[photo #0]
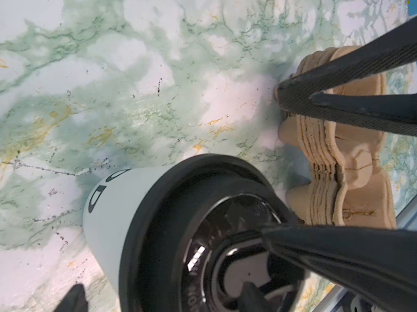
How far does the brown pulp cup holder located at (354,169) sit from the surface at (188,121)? 6.4 in
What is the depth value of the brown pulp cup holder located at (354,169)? 12.0 in
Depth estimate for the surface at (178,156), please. 9.9 in
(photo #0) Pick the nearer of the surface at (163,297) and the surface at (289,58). the surface at (163,297)
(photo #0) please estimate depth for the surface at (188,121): 10.1 in
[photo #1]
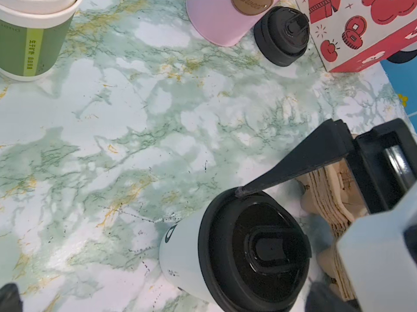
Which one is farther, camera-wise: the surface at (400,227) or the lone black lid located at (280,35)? the lone black lid located at (280,35)
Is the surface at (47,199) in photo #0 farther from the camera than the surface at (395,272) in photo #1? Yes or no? yes
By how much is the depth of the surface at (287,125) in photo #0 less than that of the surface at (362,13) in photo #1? 8.1 in
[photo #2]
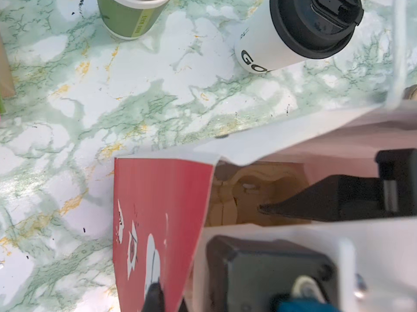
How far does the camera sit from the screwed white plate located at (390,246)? 5.2 in
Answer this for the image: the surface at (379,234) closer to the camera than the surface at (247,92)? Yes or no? yes
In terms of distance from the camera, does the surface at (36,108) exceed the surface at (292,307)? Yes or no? yes
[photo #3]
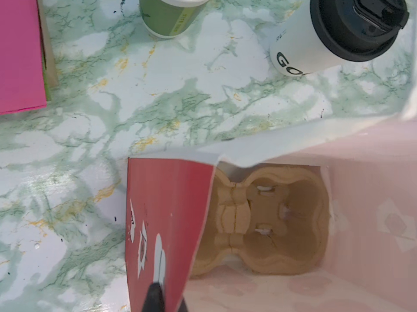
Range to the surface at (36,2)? 10.2 in
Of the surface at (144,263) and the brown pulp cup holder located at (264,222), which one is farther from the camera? the brown pulp cup holder located at (264,222)
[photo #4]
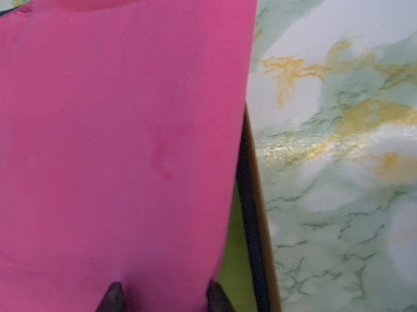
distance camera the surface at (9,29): 4.0 in
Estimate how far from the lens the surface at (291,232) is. 6.3 in
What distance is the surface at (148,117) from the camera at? 3.4 in
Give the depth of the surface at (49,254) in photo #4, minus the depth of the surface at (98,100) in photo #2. -8.3 in
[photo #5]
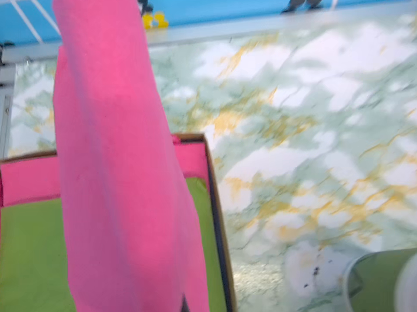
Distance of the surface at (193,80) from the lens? 13.6 in
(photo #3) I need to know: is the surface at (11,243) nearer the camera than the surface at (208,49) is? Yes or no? yes
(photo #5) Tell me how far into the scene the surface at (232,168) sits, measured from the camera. 12.7 in
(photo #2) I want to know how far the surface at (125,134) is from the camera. 12.8 in
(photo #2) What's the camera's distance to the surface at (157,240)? 4.0 in
